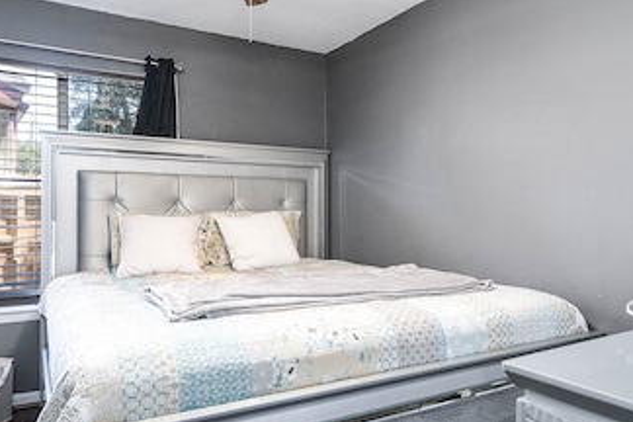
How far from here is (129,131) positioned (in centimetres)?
328

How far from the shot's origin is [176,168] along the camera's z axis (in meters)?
3.23

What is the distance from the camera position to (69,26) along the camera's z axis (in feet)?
10.00

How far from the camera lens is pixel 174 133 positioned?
3.34m

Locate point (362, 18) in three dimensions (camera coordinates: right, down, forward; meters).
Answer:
(0.30, -1.28, 3.33)

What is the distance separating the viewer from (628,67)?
6.76ft

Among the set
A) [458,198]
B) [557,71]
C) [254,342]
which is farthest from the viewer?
[458,198]

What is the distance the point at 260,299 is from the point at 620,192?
154cm

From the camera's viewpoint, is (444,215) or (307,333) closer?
(307,333)

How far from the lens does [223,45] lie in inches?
141

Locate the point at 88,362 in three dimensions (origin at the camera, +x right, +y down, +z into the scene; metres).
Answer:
(-0.56, 0.37, 1.21)

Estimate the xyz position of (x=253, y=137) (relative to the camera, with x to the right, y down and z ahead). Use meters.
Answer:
(-0.48, -0.55, 3.69)

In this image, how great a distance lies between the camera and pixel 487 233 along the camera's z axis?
2665 mm

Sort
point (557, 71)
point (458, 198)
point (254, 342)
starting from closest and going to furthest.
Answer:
point (254, 342) < point (557, 71) < point (458, 198)

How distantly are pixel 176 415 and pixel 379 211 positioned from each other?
7.79 feet

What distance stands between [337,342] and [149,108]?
2335 millimetres

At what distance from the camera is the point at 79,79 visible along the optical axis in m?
3.15

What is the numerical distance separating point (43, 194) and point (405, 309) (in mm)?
2251

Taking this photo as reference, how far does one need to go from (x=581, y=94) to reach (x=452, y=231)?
985 millimetres

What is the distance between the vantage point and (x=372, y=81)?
11.6 feet

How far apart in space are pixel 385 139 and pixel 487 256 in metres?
1.11
